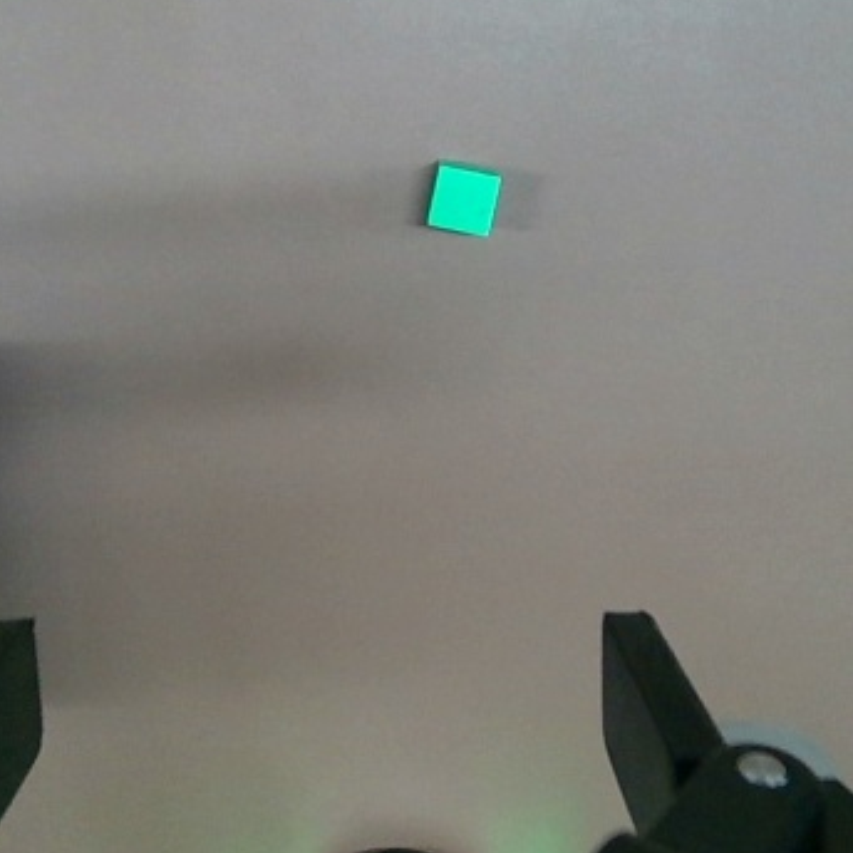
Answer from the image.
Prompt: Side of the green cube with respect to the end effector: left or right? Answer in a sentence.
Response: With respect to the fingers, the green cube is located on the right.

